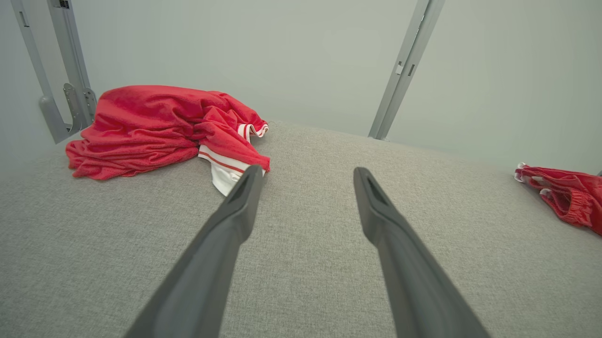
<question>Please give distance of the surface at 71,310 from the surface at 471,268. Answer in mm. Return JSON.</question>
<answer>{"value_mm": 350}</answer>
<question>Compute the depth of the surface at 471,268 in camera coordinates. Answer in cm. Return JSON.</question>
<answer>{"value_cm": 23}</answer>
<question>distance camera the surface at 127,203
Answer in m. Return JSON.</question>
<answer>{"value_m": 0.22}</answer>
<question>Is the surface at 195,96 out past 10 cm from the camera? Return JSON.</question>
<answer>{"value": true}</answer>
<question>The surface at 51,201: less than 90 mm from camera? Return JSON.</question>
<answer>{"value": false}</answer>
